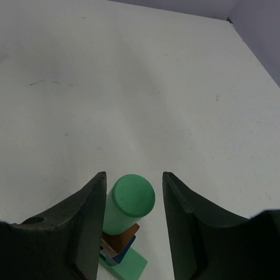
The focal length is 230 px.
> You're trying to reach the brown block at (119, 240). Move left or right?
Left, as far as I can tell.
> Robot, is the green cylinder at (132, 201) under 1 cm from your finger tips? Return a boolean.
False
